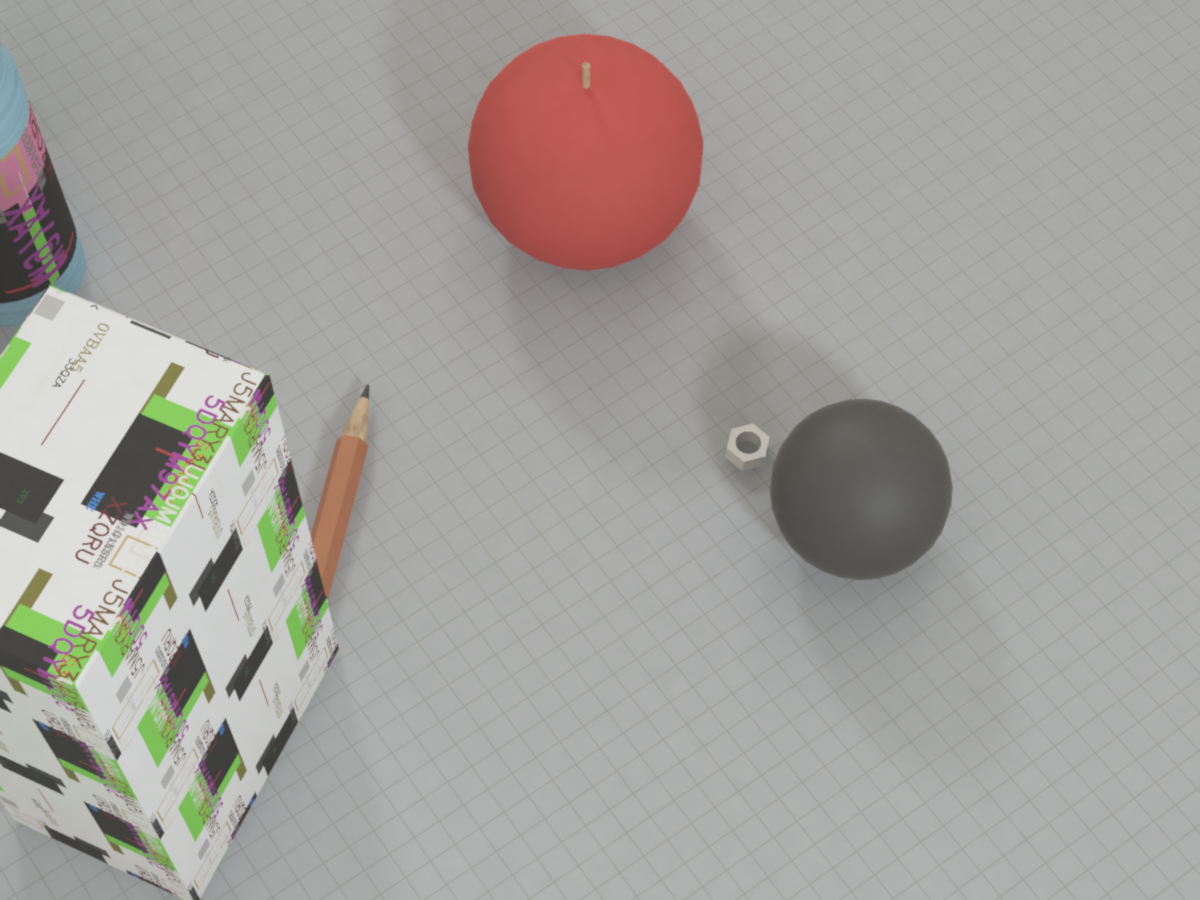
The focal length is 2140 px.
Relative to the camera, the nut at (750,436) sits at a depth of 27.9 inches.
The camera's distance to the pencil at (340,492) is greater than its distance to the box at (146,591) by 7.4 inches.
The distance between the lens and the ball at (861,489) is 25.3 inches.
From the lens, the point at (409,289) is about 29.1 inches away.
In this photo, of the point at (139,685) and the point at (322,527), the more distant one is the point at (322,527).
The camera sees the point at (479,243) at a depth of 29.4 inches.
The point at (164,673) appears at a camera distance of 21.0 inches.
